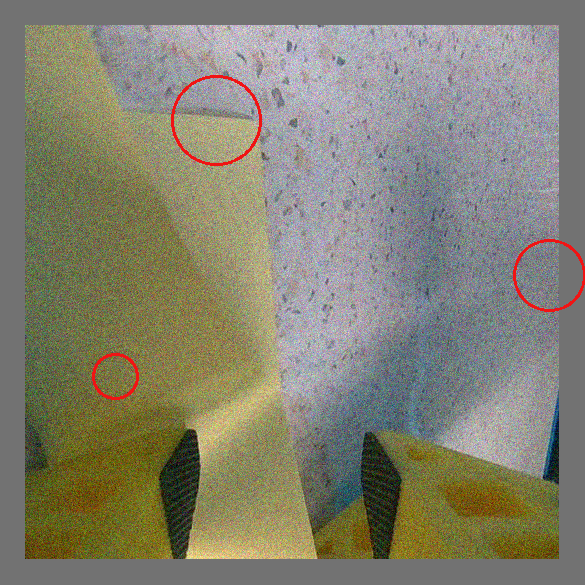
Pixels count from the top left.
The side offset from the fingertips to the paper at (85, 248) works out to 1.3in to the left.
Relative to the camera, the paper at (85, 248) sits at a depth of 2.9in.
